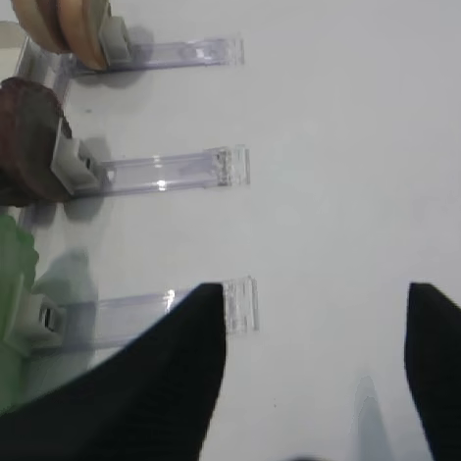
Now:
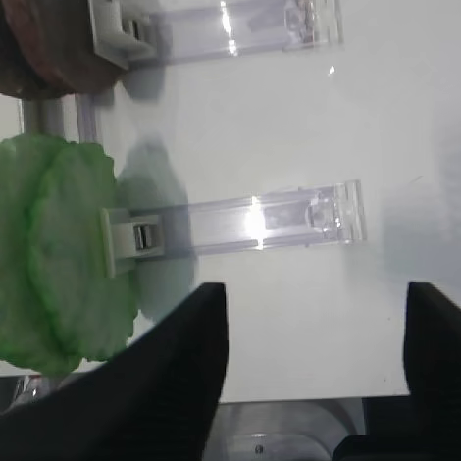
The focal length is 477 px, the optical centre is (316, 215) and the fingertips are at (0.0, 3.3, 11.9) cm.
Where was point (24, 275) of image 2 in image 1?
out of view
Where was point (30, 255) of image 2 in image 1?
out of view
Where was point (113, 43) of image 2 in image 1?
[67, 170]
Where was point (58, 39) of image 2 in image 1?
[27, 144]
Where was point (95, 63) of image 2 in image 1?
[49, 177]
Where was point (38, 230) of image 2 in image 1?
out of view
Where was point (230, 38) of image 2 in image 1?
[161, 179]
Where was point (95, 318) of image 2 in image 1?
out of view
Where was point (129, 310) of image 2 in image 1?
[12, 399]
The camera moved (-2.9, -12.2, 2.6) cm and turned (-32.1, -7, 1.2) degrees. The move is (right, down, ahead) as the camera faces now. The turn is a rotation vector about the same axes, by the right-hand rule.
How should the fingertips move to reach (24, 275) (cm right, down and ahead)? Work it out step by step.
Match in image 1: out of view, so can't triangulate
Depth ≈ 20.3 cm
Right of the camera = (x − centre x) × depth / focal length = (24 − 316) × 20.3 / 477 = -12.4 cm
Down from the camera = (y − centre y) × depth / focal length = (275 − 215) × 20.3 / 477 = 2.6 cm
Offset = (right, down, depth) − fingertips = (-12.4, 2.6, 20.3) − (0.0, 3.3, 11.9) = (-12.4, -0.7, 8.4) cm
Would closing now pinch that exact spot? no
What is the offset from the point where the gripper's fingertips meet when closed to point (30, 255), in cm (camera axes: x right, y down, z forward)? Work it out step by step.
Match in image 1: out of view, so can't triangulate
Depth ≈ 20.4 cm
Right of the camera = (x − centre x) × depth / focal length = (30 − 316) × 20.4 / 477 = -12.2 cm
Down from the camera = (y − centre y) × depth / focal length = (255 − 215) × 20.4 / 477 = 1.7 cm
Offset = (right, down, depth) − fingertips = (-12.2, 1.7, 20.4) − (0.0, 3.3, 11.9) = (-12.2, -1.6, 8.5) cm
Would closing now pinch that exact spot? no
